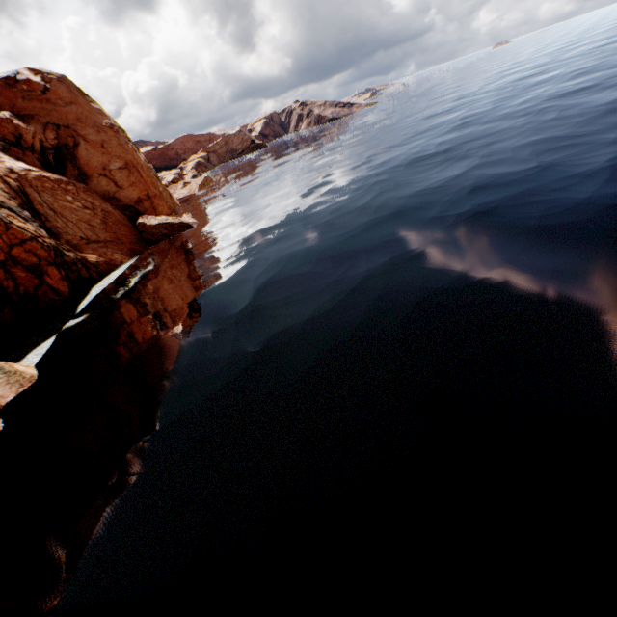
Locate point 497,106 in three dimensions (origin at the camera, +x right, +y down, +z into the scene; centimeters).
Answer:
(2393, -2551, 3897)

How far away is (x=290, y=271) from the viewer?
17094 millimetres

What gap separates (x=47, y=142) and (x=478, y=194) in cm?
4074

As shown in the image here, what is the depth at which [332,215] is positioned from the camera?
75.5ft

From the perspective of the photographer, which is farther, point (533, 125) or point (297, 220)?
point (533, 125)

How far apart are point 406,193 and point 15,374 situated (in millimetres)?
25449

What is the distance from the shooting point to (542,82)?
44.1m

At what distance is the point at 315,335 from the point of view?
11.7 metres

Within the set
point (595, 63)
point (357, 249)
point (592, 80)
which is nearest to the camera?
point (357, 249)

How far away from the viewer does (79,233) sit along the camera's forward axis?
2794 centimetres

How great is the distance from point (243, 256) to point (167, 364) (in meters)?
10.4

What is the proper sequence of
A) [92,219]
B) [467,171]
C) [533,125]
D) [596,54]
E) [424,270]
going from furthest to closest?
[596,54] > [92,219] > [533,125] > [467,171] > [424,270]

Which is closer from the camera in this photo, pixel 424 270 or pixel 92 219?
pixel 424 270

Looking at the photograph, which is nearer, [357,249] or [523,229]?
[523,229]

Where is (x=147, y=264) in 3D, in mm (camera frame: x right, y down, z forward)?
(-14280, -3879, 27281)

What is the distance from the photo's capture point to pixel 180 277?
861 inches

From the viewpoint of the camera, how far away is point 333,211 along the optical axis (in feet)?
77.8

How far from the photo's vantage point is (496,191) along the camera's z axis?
692 inches

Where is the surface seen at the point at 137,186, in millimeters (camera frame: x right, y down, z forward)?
(-21546, -15355, 38844)

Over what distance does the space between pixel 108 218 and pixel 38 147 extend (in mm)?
9634

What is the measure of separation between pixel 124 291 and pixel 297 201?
1710cm

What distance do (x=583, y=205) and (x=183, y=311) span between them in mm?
19747

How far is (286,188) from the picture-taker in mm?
36531
